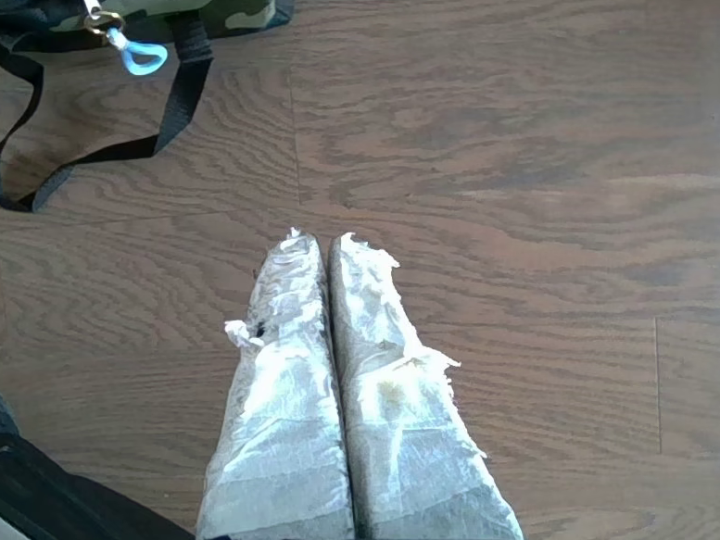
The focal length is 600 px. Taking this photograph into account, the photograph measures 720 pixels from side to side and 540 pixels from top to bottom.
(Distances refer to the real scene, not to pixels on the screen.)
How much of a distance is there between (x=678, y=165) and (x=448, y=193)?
0.665 ft

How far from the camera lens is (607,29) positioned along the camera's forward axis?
57.7cm

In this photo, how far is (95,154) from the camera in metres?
0.541

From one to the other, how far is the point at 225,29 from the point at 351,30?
120 millimetres

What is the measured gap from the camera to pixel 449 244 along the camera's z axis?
572mm

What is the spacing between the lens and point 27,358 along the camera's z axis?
1.802ft

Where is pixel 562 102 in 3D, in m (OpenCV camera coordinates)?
(0.178, -0.149, 0.576)

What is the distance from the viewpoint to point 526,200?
1.887 feet

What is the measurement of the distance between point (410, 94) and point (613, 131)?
0.601 ft

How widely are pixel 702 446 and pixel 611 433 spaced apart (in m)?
0.084

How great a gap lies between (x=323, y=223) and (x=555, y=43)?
10.30 inches

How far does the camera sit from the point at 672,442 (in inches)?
23.18

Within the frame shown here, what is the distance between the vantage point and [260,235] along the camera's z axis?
0.560 metres

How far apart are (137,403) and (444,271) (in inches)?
12.56

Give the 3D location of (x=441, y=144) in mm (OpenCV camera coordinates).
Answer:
(72, -114, 570)

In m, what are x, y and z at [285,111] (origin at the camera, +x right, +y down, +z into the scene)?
(-0.071, -0.147, 0.561)

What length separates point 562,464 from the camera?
0.582 meters

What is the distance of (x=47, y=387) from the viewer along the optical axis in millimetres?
551
